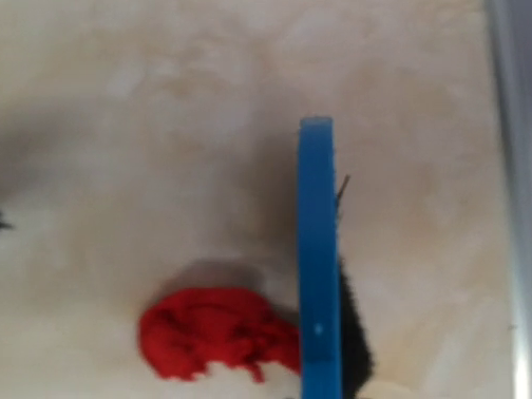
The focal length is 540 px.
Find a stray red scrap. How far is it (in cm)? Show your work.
Location: (215, 346)
Opposite edges: (219, 287), (219, 363)
Span in the image = 363 - 287 = 76 px
Actual span ~ 2.4 cm
Depth = focal length * actual span / span in the image = 540 * 2.4 / 76 = 17.1 cm
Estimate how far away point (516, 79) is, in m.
0.258
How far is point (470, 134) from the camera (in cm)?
22.2
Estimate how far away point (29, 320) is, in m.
0.140
